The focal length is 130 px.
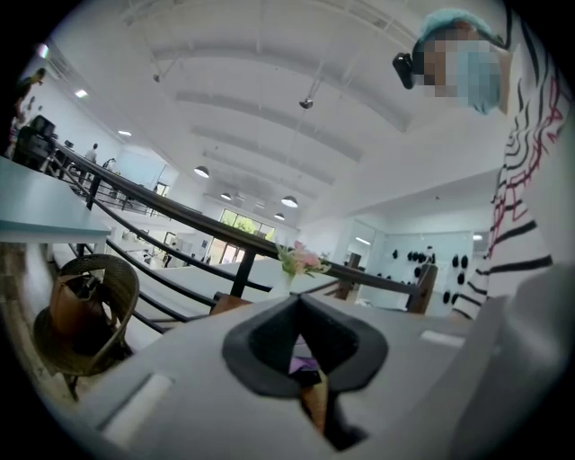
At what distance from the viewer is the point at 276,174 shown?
544.5 centimetres

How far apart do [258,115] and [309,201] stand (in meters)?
4.180

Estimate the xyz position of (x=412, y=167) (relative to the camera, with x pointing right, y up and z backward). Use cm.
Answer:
(189.3, 98.7, -162.4)

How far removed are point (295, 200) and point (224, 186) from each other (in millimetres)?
4535

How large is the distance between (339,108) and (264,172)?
13.011ft

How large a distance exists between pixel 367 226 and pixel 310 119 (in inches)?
142.17

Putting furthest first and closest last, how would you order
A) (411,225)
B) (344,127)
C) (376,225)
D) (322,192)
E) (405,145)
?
(322,192) → (376,225) → (411,225) → (344,127) → (405,145)

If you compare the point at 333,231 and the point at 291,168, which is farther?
the point at 291,168

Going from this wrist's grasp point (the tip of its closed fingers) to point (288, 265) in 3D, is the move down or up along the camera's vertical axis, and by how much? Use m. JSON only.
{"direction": "down", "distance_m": 0.077}

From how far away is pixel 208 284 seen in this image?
2.058 metres

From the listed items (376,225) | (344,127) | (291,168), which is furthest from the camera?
(291,168)

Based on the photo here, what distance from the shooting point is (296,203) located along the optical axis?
4416mm

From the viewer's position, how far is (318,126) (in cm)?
282.6

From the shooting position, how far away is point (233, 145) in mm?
4237

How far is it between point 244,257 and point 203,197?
7008 millimetres

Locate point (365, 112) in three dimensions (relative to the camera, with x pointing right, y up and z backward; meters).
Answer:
(1.447, 2.358, -2.034)

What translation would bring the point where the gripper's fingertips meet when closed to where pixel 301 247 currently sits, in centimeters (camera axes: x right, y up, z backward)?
(2.3, -1.4, -39.9)

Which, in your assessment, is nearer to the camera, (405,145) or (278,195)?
(405,145)

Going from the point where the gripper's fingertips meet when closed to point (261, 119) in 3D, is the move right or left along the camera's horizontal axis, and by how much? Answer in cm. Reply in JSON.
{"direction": "left", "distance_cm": 86.2}

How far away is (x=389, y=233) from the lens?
13.008 ft

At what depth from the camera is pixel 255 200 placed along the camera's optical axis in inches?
255.62

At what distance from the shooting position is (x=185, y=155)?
14.517 feet

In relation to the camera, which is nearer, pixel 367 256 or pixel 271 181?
pixel 367 256

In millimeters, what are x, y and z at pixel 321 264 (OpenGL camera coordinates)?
(105, -131, -496)

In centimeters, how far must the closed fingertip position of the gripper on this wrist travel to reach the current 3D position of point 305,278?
243.3

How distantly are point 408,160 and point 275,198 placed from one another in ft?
18.200

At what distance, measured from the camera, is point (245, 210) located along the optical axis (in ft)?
20.909
